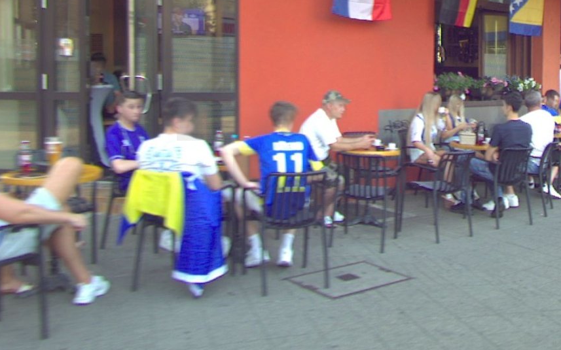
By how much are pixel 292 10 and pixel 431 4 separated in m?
2.05

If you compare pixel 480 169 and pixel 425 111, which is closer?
pixel 480 169

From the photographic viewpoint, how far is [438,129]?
7.67 metres

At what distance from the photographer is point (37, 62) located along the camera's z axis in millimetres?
7981

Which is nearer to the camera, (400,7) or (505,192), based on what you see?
(505,192)

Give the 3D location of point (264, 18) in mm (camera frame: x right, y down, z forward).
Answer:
(-167, -1654, 7119)

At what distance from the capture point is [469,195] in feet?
22.1

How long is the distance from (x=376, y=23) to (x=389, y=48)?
0.36 meters

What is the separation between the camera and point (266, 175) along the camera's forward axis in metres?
4.67

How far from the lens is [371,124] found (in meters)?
7.66

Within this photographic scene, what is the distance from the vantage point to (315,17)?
722 centimetres

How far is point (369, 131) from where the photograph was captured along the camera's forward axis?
21.2ft

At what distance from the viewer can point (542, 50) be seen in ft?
32.3

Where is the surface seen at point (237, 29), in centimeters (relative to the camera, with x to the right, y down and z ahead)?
(-47, -152, 711)

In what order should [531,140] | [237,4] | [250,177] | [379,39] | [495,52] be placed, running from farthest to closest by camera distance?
[495,52], [379,39], [237,4], [531,140], [250,177]

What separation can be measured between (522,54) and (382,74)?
357cm

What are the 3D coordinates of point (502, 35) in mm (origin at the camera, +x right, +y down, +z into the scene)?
(3658, -2197, 10197)

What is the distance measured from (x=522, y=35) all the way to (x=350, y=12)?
4320mm

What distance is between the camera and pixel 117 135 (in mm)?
5583

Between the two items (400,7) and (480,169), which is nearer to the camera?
(480,169)

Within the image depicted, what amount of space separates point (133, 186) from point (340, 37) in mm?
3622

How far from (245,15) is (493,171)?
3108 millimetres

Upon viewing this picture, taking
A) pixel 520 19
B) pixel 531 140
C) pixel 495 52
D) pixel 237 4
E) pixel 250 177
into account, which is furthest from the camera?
pixel 495 52
